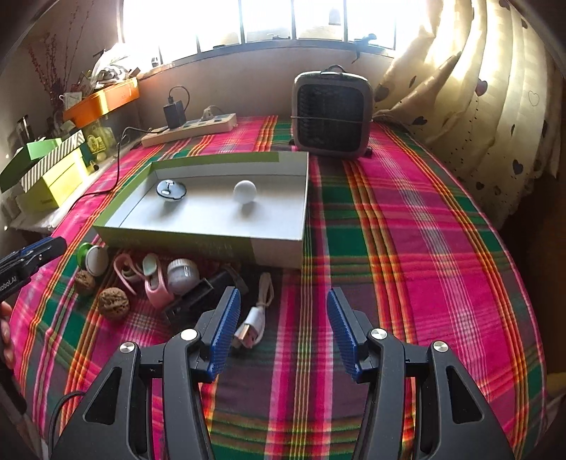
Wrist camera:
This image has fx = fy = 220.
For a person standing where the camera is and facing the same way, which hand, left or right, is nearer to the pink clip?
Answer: Left.
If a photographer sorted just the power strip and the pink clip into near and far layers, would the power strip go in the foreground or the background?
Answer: The background.
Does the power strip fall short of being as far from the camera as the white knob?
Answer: No.
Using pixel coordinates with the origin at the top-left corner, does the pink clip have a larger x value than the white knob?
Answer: No.
